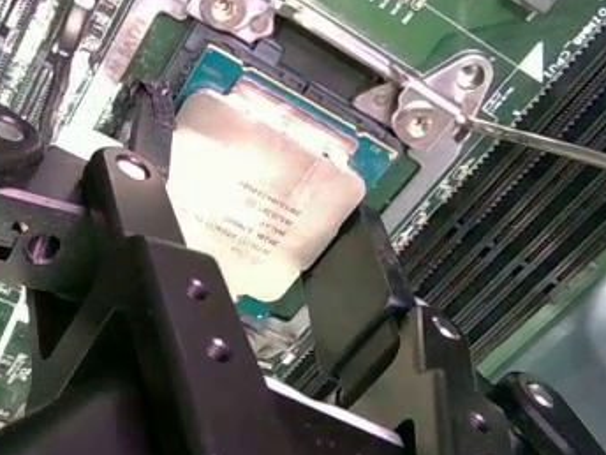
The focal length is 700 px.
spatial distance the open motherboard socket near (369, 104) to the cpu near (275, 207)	2.9 cm
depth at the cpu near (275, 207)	15.2 cm
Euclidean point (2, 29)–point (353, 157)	7.7 cm
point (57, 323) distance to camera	10.9 cm
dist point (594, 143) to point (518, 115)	1.8 cm
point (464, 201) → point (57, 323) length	9.7 cm
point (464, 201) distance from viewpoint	16.6 cm
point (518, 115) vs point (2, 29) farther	point (518, 115)
